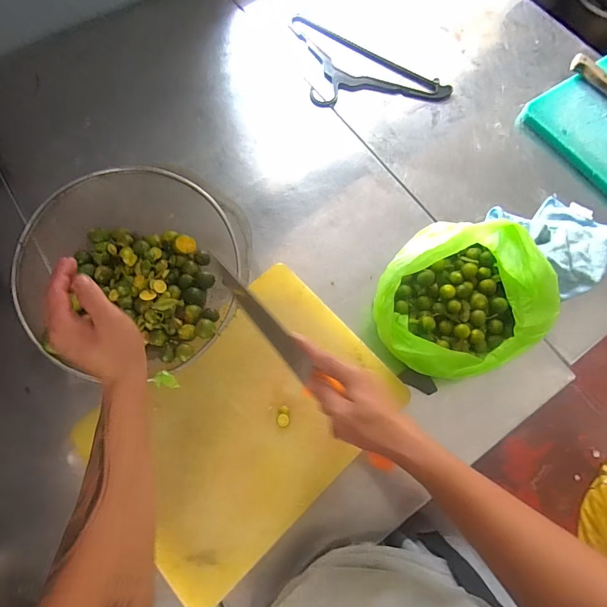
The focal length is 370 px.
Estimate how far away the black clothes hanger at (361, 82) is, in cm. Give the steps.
Edge pixels: (290, 26), (447, 99)
True size ≈ 36.7 cm
Apparent size = √((447 - 290)² + (99 - 26)²) = 173 px
Depth = focal length × true size / apparent size = 370 × 36.7 / 173 = 78.5 cm
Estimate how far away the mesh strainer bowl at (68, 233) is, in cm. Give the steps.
Edge pixels: (25, 331), (229, 204)
True size ≈ 35.5 cm
Apparent size = √((229 - 25)² + (331 - 204)²) = 240 px
Depth = focal length × true size / apparent size = 370 × 35.5 / 240 = 54.7 cm
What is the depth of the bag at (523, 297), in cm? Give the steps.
Edge pixels: (372, 302), (561, 302)
True size ≈ 28.5 cm
Apparent size = 561 - 372 = 189 px
Depth = focal length × true size / apparent size = 370 × 28.5 / 189 = 55.8 cm
